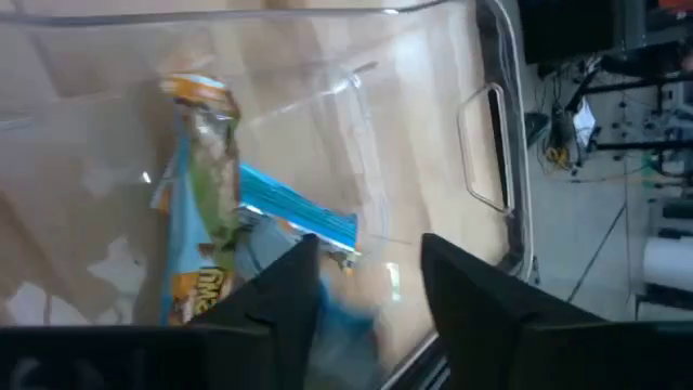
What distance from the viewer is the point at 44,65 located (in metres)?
0.144

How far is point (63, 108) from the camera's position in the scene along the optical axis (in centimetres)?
14.8

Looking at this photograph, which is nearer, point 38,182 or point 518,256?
point 38,182

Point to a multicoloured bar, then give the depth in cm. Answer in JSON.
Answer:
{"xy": [200, 206], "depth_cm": 15.8}

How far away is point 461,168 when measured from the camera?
357 mm

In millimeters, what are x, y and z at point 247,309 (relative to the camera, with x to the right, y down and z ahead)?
(-17, 21, 63)

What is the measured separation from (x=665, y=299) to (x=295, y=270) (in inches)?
195.09

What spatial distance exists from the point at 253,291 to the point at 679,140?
164.04 inches

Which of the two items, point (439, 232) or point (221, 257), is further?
point (439, 232)

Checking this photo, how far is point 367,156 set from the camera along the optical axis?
0.269 metres

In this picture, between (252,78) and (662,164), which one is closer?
(252,78)

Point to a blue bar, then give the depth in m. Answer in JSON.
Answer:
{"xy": [298, 217], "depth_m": 0.198}

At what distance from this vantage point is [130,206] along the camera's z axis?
0.546ft

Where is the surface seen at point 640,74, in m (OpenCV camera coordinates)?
(2.273, -0.905, 2.676)

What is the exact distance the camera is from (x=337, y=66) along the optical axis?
245mm

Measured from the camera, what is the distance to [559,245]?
281.6 cm

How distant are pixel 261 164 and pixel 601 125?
147.95 inches

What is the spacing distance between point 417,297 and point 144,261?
0.228 meters

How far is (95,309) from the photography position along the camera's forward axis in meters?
0.160
